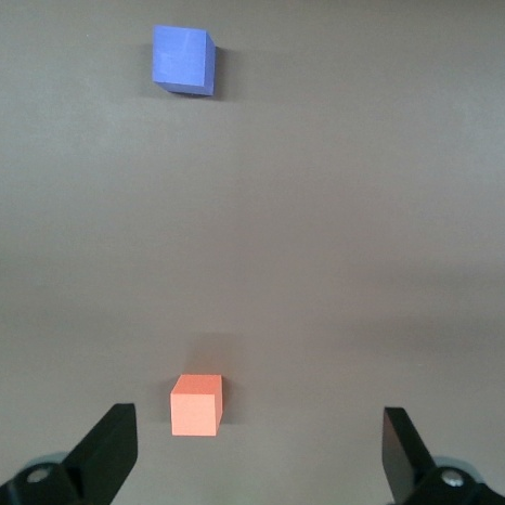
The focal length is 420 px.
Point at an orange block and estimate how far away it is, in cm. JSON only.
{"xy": [197, 395], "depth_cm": 56.2}
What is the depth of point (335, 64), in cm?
53.0
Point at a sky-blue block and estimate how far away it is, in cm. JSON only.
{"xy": [183, 49], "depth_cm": 46.7}
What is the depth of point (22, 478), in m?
0.11
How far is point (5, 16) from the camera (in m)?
0.51
